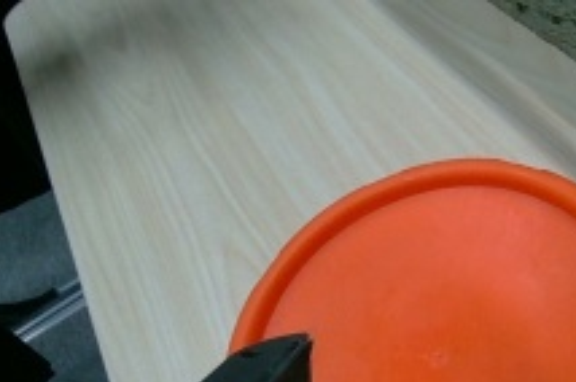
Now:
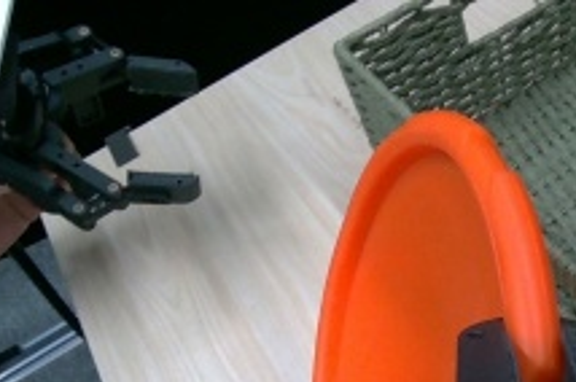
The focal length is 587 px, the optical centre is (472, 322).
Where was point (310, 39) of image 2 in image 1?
out of view
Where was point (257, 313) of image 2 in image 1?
[243, 96]
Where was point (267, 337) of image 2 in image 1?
[254, 119]
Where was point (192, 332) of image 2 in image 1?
[164, 125]
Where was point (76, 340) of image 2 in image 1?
hidden
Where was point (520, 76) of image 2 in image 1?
out of view
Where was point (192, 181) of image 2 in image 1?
out of view
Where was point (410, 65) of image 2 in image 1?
out of view
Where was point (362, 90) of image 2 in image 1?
out of view
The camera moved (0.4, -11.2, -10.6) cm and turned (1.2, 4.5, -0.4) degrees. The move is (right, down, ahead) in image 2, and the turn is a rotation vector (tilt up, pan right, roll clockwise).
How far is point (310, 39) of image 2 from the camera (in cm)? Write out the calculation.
Match in image 1: out of view, so can't triangulate
Depth by eye ≈ 56.6 cm
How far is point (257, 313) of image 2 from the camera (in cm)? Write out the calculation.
Match in image 1: (243, 96)
Lens distortion: small
Corrected for the turn = (243, 96) rotated by (-1.2, -4.5, 0.4) degrees = (192, 101)
Parallax in y = 101 - 313 = -212 px
Pixels from centre = 101 - 322 = -221 px
Depth = (focal length · move down - pixels from centre · move ahead) / parallax = (587 · (-11.2) - (-221) · (-10.6)) / (-212) = (-6574.4 - 2342.6) / (-212) = -8917 / (-212) = 42.1 cm
